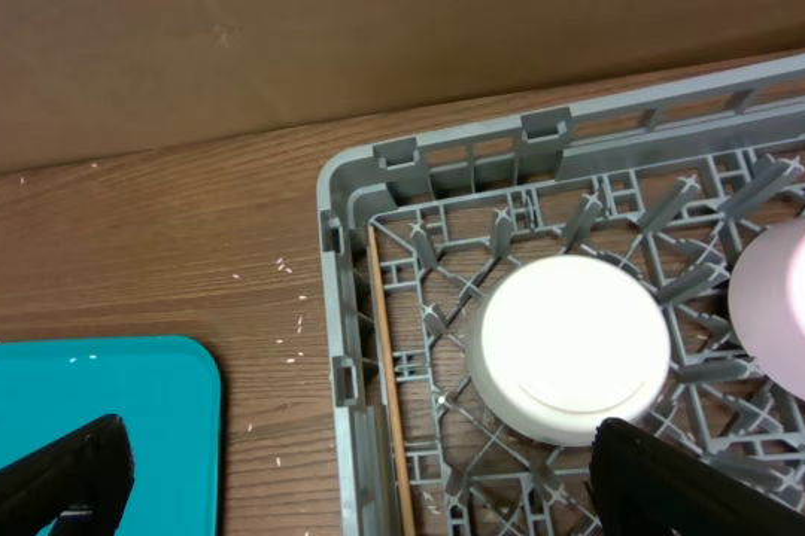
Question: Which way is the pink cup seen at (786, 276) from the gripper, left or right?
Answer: Looks like right.

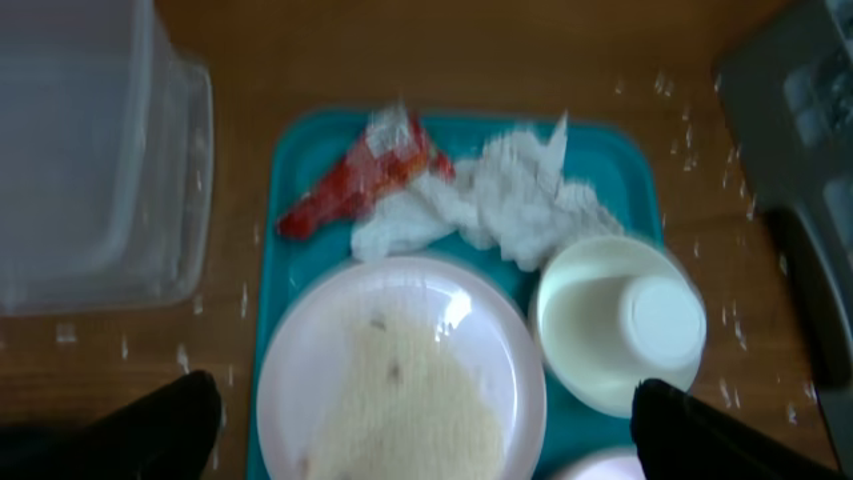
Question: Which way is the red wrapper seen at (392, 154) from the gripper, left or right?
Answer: Looks like left.

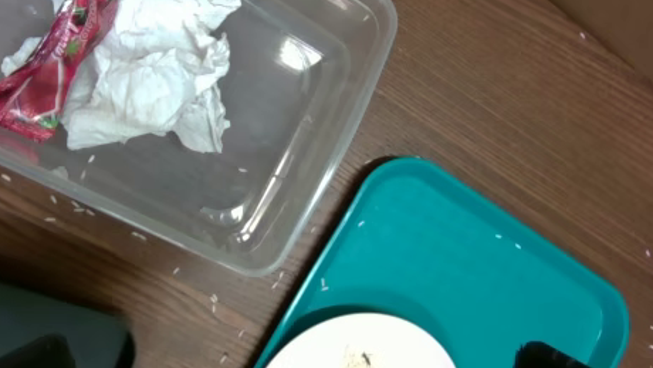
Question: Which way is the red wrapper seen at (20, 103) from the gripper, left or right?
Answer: Looks like left.

